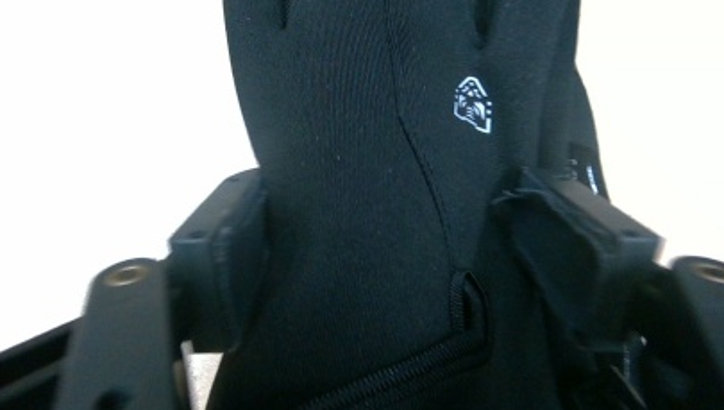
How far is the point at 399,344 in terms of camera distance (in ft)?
0.300

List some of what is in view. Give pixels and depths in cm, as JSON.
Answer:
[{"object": "black glove", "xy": [379, 165], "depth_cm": 9.4}]

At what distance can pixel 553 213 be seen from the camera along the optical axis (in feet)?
0.274

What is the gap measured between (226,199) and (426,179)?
47mm

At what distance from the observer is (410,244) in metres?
0.094

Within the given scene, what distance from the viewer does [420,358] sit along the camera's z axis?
91 mm

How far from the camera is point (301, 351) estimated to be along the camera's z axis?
91 millimetres

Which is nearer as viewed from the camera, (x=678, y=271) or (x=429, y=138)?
(x=678, y=271)

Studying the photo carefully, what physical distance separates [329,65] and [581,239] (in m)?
0.067

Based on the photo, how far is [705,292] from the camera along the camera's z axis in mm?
62

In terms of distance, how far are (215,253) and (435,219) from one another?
51mm

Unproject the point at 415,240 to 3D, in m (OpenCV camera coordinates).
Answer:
(0.013, 0.009, 0.094)

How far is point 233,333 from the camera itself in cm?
7.7

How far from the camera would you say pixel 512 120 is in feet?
0.330

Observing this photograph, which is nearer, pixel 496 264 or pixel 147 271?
pixel 147 271

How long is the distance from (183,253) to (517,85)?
0.288 feet

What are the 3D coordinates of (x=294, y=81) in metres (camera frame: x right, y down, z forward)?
(-0.016, -0.030, 0.094)
